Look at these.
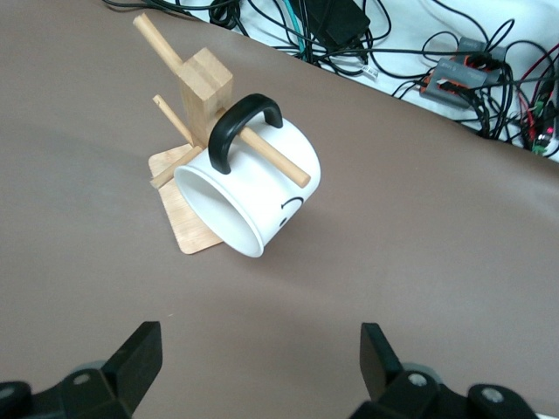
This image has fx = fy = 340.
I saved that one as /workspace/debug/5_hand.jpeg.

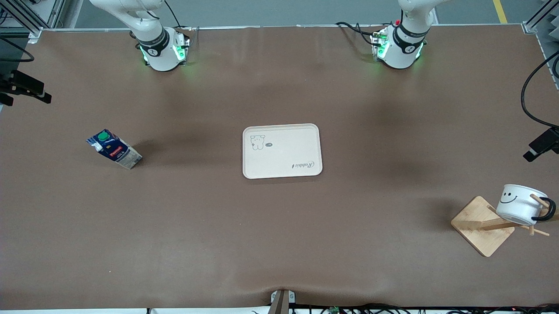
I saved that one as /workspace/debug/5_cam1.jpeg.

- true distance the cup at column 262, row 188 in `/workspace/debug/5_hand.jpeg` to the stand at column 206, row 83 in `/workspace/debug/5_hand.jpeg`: 8 cm
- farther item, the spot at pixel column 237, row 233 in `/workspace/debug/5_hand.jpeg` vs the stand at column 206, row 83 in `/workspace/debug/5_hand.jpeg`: the spot at pixel column 237, row 233 in `/workspace/debug/5_hand.jpeg`
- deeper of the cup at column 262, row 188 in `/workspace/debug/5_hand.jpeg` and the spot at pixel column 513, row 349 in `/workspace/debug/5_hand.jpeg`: the spot at pixel column 513, row 349 in `/workspace/debug/5_hand.jpeg`
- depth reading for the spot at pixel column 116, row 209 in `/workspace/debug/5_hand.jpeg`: 51 cm
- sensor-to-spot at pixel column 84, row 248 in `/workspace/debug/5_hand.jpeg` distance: 49 cm
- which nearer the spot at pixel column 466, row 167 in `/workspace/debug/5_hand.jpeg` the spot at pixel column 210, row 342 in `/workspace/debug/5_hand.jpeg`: the spot at pixel column 210, row 342 in `/workspace/debug/5_hand.jpeg`
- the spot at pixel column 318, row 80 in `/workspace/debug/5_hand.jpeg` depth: 59 cm
